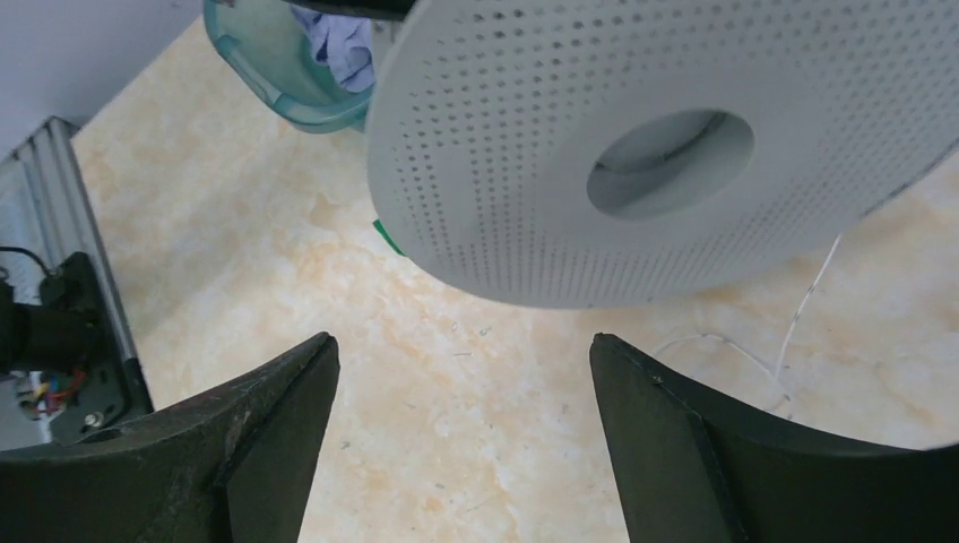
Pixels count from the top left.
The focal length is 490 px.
> For horizontal centring in the photo, must the translucent teal bin at (x=261, y=44) travel left or right?
[A] right [B] left
A
> Are the robot's fingers to the left of the lavender cloth at (x=337, y=33)?
[A] No [B] Yes
A
